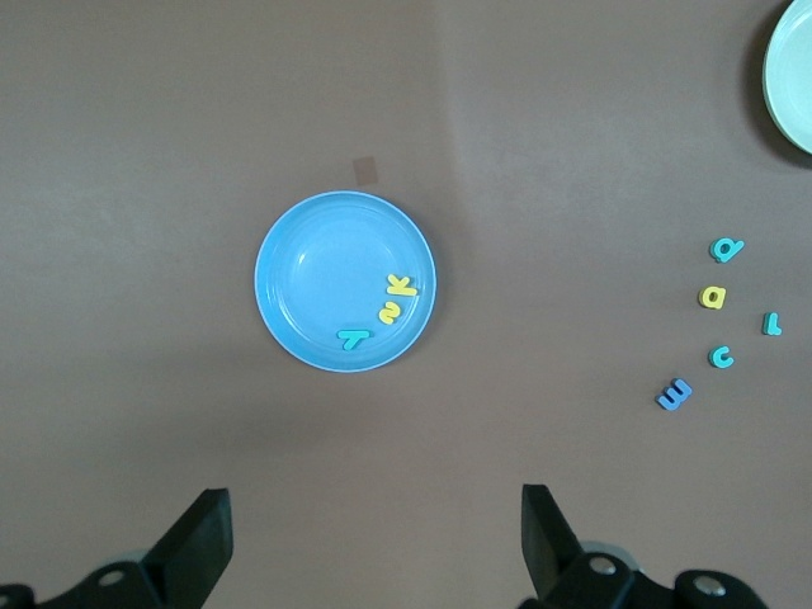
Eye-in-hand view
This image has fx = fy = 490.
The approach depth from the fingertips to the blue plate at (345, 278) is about 15.6 in.
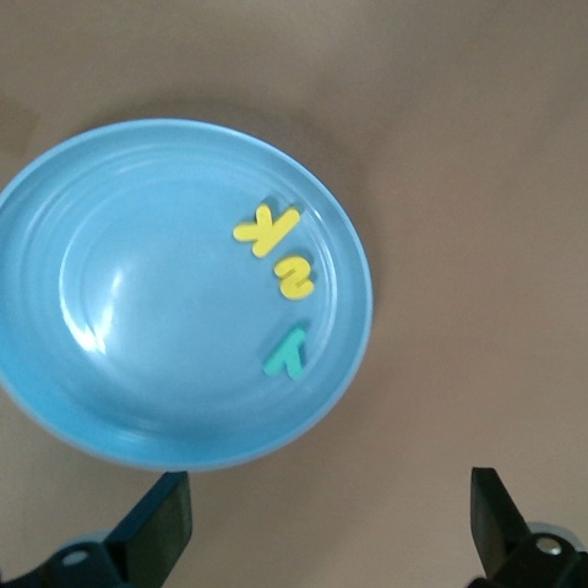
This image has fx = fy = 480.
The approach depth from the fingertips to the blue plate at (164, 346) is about 4.4 in.
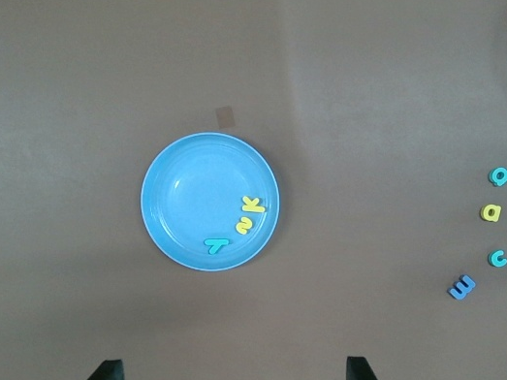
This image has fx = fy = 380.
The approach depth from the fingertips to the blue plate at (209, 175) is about 15.6 in.
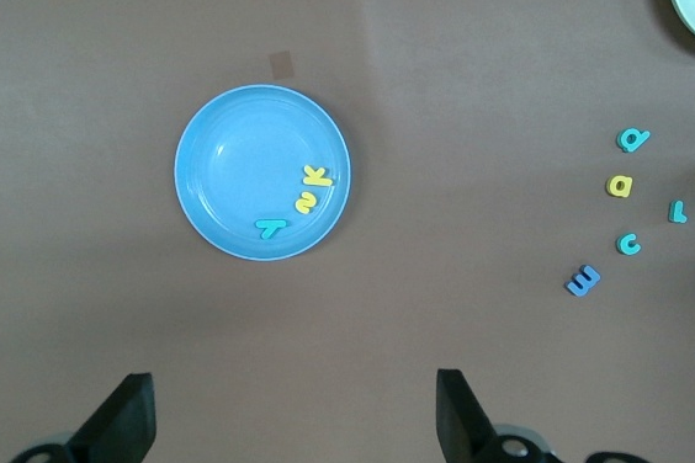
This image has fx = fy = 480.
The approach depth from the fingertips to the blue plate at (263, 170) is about 15.6 in.
